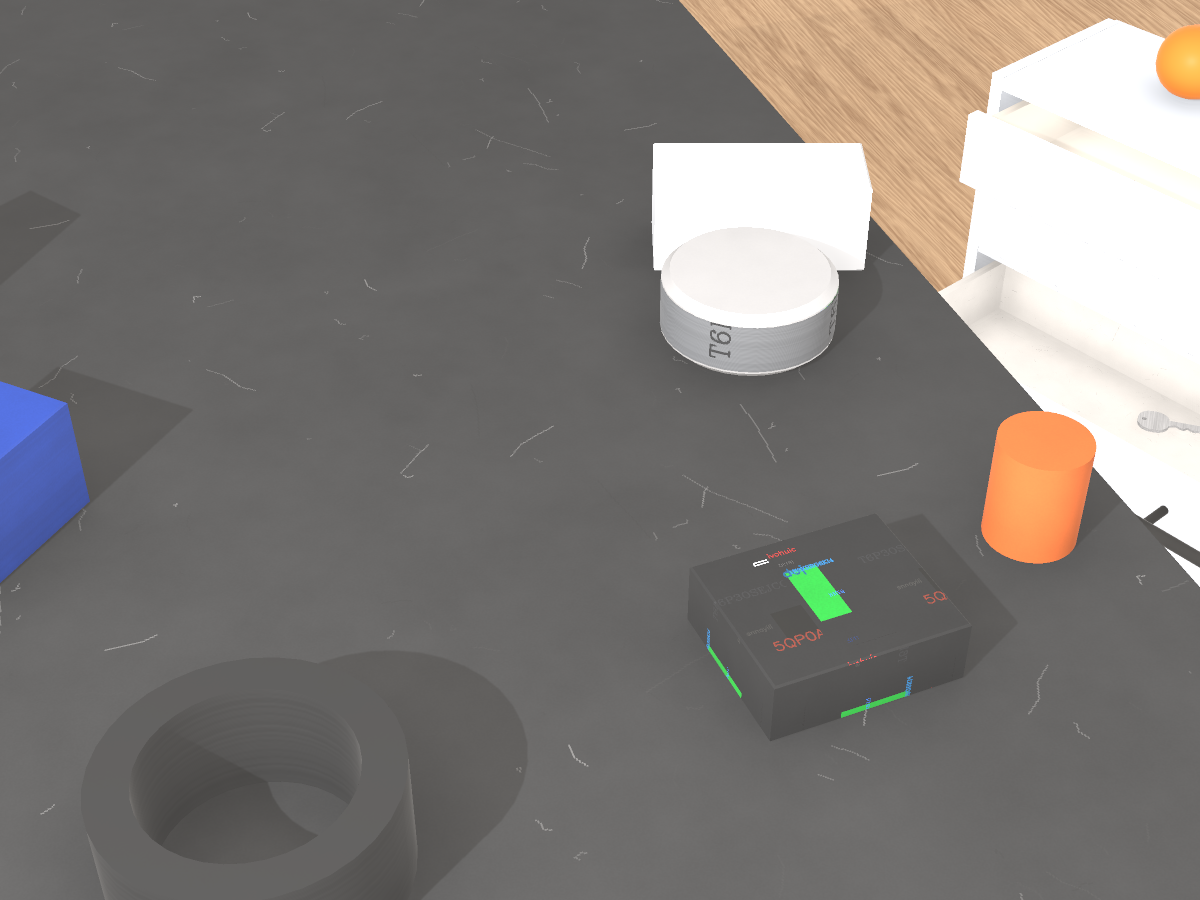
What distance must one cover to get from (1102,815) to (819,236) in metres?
0.36

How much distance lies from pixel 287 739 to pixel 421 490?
0.562 feet

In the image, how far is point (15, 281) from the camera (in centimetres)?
91.5

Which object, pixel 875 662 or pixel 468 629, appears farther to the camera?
pixel 468 629

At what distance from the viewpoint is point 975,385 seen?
0.84 meters

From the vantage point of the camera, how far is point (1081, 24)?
2.65 metres

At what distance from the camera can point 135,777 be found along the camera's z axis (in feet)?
1.97

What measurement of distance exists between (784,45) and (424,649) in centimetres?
203.5

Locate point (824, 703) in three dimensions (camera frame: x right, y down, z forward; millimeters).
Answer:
(83, 94, 667)

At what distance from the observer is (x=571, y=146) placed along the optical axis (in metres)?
1.02

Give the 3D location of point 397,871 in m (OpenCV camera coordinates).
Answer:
(-0.067, 0.139, 0.595)

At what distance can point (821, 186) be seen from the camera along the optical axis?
0.89 meters

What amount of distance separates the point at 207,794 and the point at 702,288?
0.34 meters

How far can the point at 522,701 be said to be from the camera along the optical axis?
685mm

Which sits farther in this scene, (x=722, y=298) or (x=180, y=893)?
(x=722, y=298)

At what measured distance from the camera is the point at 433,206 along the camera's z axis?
97.2 centimetres

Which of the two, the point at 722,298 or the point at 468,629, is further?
the point at 722,298

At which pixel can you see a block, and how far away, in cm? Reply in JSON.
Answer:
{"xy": [763, 194], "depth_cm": 89.3}
